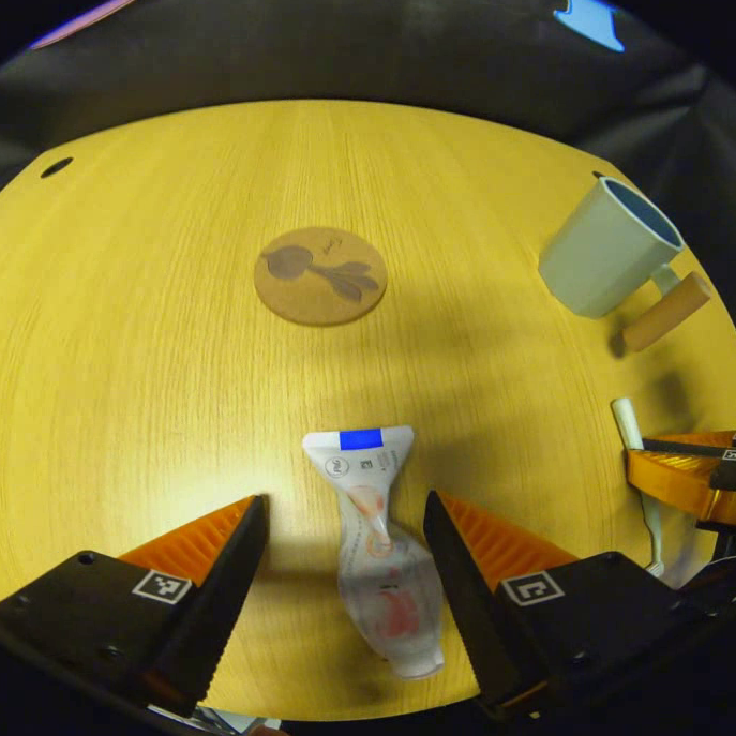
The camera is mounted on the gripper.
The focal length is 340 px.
Input: Give me the direct distance from the round brown coaster seen at column 319, row 268 to the toothpaste tube seen at column 386, row 571. No need to be exact. Reply in plain English.
Output: The estimated distance from the toothpaste tube seen at column 386, row 571 to the round brown coaster seen at column 319, row 268 is 197 millimeters.
Input: 100 millimeters of clearance, enough for the round brown coaster?
Output: yes
